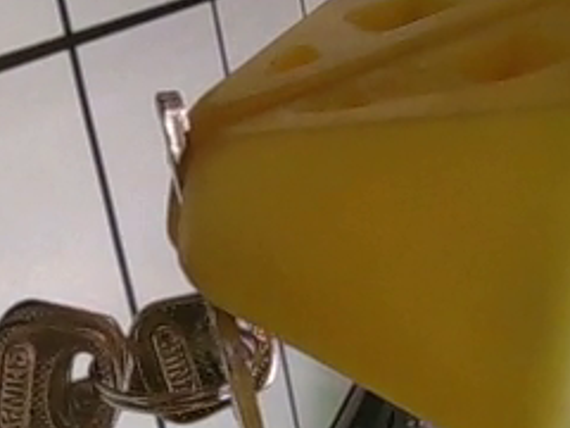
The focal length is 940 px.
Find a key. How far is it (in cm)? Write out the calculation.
Location: (191, 345)
Opposite edges: (130, 343), (267, 382)
Size in pixels = √((267 − 130)² + (382 − 343)²) = 142 px
Physical size ≈ 1.4 cm
Depth = focal length × physical size ÷ size in pixels = 940 × 1.4 ÷ 142 = 9.3 cm
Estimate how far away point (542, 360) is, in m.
0.075
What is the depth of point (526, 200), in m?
0.072
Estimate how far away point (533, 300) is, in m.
0.074
